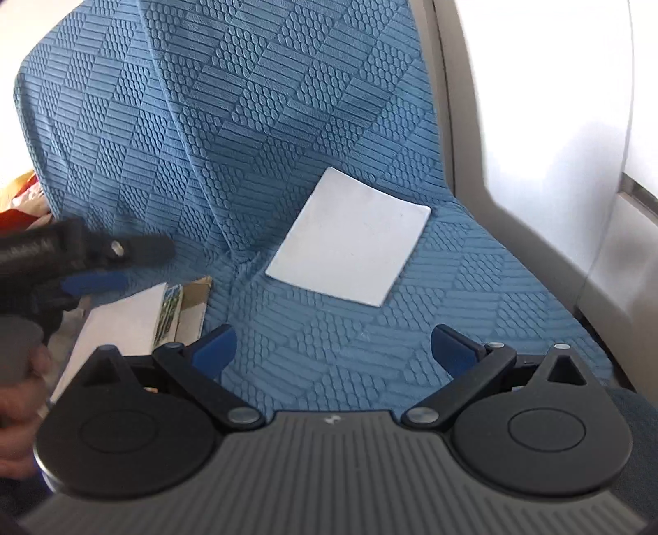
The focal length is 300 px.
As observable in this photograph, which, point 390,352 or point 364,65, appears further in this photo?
point 364,65

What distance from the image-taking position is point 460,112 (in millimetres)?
438

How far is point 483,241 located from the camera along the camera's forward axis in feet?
1.091

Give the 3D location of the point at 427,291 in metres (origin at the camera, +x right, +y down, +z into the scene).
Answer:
(0.095, 0.034, 0.301)

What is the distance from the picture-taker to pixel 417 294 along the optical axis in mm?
301

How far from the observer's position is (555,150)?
29.3 cm

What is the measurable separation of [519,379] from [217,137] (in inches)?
15.30

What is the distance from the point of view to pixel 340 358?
266 mm

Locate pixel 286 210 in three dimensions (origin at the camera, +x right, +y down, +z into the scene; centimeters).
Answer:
(-6.7, -6.7, 42.7)

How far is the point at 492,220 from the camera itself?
0.479 metres

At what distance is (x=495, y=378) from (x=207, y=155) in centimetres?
38.5

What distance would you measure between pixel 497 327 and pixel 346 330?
0.144 meters

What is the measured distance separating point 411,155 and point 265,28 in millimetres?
263

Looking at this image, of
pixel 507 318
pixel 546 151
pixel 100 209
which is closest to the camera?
pixel 507 318

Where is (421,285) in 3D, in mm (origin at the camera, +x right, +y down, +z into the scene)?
(91, 29, 309)

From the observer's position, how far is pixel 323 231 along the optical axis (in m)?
0.410

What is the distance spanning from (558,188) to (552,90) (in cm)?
12.9

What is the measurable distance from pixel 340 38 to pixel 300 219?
0.827ft

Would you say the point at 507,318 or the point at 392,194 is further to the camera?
the point at 392,194

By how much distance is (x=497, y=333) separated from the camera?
9.51 inches

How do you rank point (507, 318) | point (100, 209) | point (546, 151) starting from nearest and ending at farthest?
1. point (507, 318)
2. point (546, 151)
3. point (100, 209)

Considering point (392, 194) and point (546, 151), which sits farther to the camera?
point (392, 194)

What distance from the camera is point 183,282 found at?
430 millimetres
